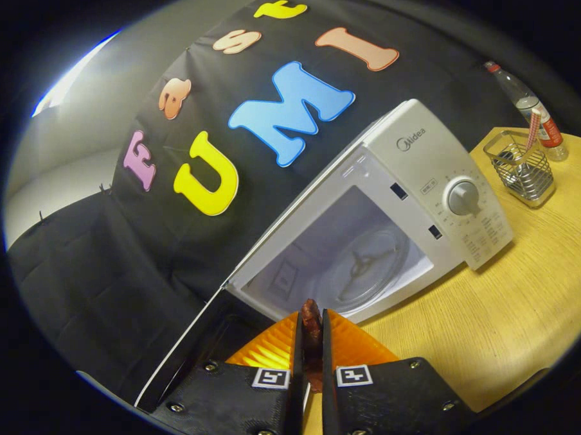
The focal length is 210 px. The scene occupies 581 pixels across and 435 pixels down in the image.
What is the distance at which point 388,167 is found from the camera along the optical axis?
0.17 metres

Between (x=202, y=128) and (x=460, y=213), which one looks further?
(x=202, y=128)

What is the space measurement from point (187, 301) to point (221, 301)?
811 millimetres

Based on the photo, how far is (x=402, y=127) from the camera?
0.14 m

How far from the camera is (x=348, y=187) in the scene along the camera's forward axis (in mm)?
194

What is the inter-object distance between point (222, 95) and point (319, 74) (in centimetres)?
35.3

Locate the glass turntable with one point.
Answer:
(364, 265)

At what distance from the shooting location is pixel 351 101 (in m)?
0.51

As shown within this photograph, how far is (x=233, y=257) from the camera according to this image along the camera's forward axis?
2.719 ft

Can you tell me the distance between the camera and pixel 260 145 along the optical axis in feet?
2.10

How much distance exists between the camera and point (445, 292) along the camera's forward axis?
0.687 feet

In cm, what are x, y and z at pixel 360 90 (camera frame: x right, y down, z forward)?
(19.0, -43.4, 48.4)

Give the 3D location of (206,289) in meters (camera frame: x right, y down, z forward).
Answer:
(-0.423, 0.398, 0.925)

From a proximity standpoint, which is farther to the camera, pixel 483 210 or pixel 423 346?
pixel 423 346

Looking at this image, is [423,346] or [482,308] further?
[423,346]

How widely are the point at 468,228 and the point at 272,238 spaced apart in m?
0.22

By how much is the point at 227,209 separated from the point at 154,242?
1.764 ft

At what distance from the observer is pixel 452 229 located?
0.17m
